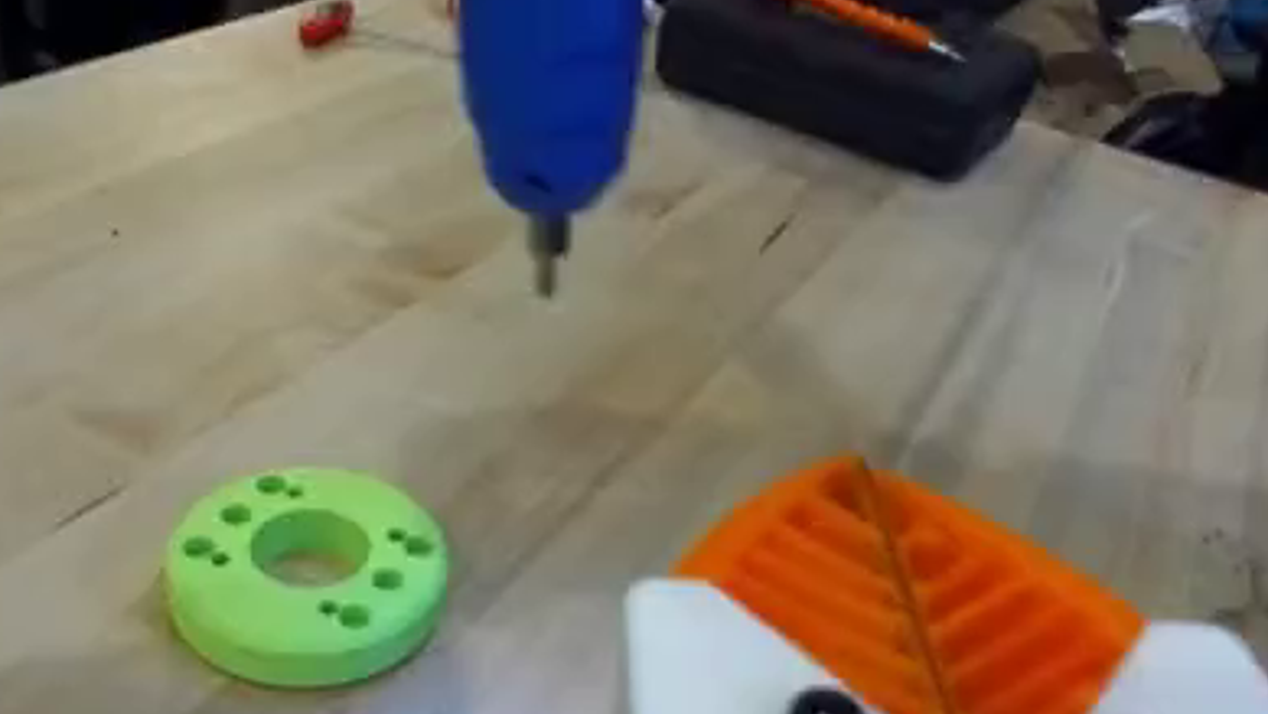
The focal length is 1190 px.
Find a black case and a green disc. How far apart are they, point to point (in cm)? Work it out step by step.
Black case: at (920, 109), depth ≈ 75.1 cm
Green disc: at (304, 555), depth ≈ 40.1 cm
Difference across the image ≈ 39.9 cm
Depth difference = 75.1 − 40.1 = 35.0 cm
Distance = √(difference across the image² + depth difference²) = √(39.9² + 35.0²) = 53.1 cm
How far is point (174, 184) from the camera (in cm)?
61.5
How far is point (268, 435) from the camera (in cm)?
45.7
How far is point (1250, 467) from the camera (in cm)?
54.2
